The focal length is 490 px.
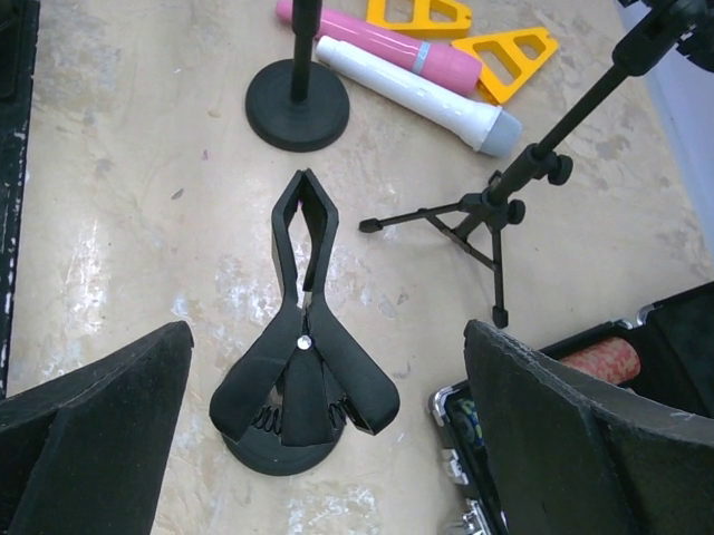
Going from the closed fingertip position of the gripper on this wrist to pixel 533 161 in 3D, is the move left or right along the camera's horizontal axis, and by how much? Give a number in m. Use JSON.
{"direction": "right", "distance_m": 0.131}

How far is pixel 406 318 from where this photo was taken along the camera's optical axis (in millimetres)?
459

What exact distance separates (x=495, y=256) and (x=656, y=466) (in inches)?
14.87

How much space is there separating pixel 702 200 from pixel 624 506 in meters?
0.62

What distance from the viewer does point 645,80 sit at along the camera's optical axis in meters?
0.62

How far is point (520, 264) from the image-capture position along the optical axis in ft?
1.64

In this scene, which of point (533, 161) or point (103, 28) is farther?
point (103, 28)

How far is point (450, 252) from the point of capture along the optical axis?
490 mm

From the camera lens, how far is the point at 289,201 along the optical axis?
136mm

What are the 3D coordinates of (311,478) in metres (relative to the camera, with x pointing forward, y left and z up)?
(0.397, 0.038, -0.176)

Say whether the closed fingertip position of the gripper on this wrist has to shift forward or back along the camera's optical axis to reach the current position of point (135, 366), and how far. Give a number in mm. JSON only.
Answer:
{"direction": "back", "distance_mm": 44}

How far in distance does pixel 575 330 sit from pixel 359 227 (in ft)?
0.77

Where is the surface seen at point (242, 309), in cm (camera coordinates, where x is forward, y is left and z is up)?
(43.3, 10.4, -3.8)

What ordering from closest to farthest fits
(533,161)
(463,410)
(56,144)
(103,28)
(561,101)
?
(533,161), (463,410), (56,144), (103,28), (561,101)

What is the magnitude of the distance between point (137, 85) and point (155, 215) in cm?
15.2

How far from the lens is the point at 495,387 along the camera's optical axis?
0.400ft

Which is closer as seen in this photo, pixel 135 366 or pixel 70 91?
pixel 135 366

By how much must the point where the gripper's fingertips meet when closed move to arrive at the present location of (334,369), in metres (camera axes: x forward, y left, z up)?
(-0.015, -0.004, 0.000)

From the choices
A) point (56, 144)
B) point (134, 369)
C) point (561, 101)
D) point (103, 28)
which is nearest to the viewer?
point (134, 369)

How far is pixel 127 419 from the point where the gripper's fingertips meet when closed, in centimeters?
6.2

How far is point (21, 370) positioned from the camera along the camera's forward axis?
0.38 metres

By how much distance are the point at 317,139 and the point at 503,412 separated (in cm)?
41.6

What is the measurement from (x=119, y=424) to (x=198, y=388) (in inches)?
12.95

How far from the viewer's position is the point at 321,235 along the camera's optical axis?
0.14 meters

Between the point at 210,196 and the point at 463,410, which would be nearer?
the point at 463,410

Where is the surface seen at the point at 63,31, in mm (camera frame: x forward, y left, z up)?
(498, 314, 252)

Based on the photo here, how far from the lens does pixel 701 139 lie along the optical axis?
58.3cm
